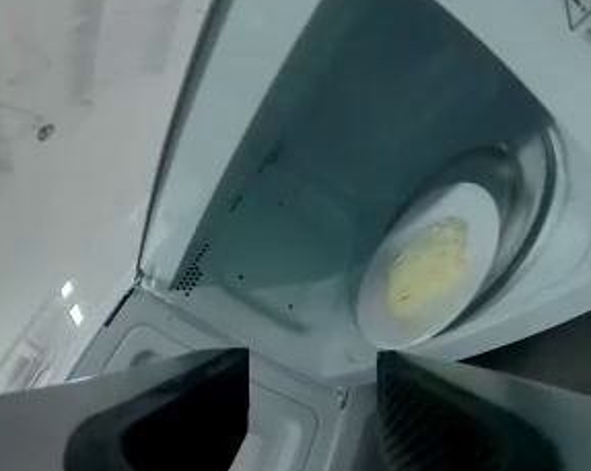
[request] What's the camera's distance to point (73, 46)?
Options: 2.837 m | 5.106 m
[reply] 2.837 m
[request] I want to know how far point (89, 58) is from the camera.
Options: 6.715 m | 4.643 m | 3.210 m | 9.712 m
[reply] 3.210 m
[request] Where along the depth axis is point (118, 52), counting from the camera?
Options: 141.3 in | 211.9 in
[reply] 141.3 in
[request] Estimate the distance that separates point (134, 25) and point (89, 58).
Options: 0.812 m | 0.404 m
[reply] 0.812 m
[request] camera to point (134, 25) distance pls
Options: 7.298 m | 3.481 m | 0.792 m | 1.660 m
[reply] 3.481 m
